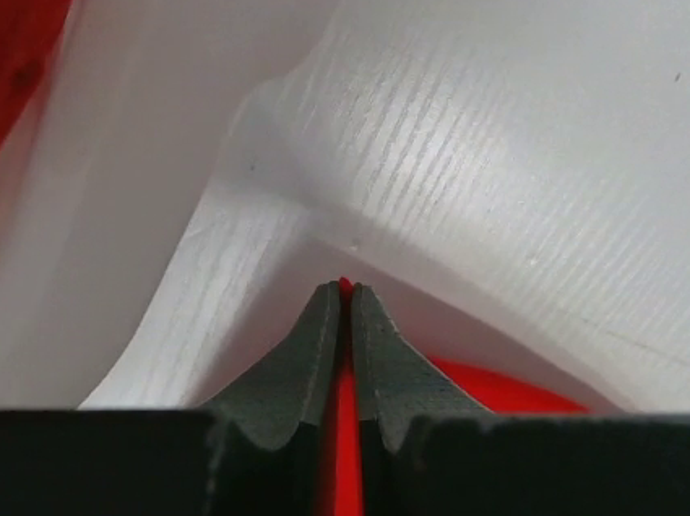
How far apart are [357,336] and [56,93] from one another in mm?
96

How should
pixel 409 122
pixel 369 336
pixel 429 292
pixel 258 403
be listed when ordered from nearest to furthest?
pixel 258 403 < pixel 369 336 < pixel 409 122 < pixel 429 292

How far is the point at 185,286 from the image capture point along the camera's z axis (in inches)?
7.05

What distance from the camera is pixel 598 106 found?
16.8 cm

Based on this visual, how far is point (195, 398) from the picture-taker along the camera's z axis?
0.197 meters

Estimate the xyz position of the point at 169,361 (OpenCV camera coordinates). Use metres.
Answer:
(-0.052, 0.030, 0.190)

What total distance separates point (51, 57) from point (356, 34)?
71 millimetres

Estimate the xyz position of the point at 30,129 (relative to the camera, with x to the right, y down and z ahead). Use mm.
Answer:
(-76, -31, 152)

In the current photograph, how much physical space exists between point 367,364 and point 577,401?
144 mm

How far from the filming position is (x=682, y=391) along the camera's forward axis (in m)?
0.218

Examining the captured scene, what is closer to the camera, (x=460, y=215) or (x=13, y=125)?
(x=13, y=125)

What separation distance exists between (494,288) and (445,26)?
78mm

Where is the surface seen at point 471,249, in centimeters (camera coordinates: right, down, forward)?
(3.7, -0.3, 18.4)

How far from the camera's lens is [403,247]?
0.594 feet

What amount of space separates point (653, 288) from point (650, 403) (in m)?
0.047

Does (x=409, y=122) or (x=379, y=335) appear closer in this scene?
(x=379, y=335)

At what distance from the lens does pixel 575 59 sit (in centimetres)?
16.1

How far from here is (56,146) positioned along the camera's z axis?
15.6cm

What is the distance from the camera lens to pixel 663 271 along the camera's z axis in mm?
195

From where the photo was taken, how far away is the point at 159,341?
0.187 m

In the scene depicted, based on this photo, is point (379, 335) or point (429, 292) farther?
point (429, 292)

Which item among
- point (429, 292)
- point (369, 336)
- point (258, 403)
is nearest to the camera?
point (258, 403)

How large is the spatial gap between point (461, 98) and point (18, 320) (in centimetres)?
13.4
